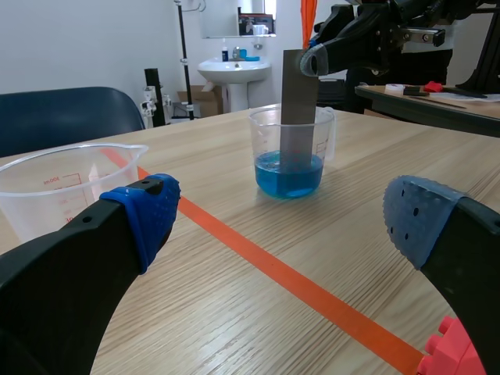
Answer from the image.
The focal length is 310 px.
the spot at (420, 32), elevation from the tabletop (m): 0.166
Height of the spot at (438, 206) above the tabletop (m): 0.116
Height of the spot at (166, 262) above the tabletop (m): 0.000
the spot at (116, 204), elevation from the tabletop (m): 0.117
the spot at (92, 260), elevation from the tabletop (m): 0.108
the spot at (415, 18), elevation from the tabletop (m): 0.178
